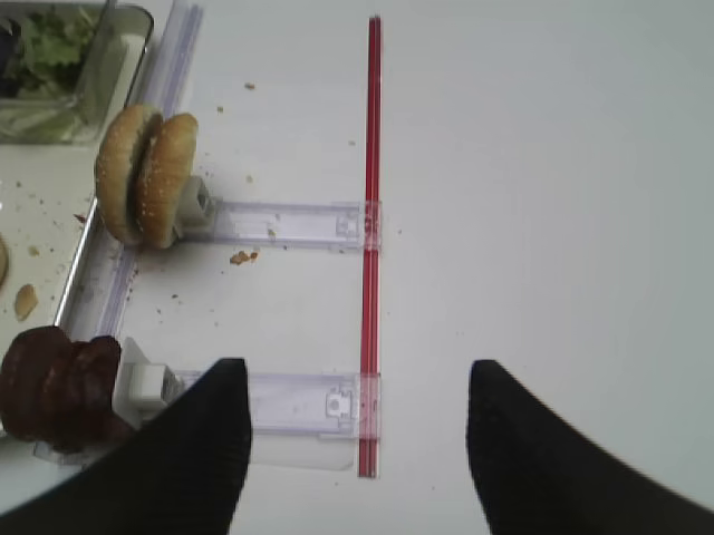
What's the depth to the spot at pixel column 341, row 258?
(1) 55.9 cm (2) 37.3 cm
(2)
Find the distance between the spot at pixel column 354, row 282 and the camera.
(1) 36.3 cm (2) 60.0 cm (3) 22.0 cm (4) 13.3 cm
(1)
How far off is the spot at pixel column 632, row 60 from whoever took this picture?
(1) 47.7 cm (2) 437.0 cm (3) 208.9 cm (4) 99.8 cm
(1)
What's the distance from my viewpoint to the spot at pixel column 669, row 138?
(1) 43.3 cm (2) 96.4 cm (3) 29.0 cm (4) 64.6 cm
(1)
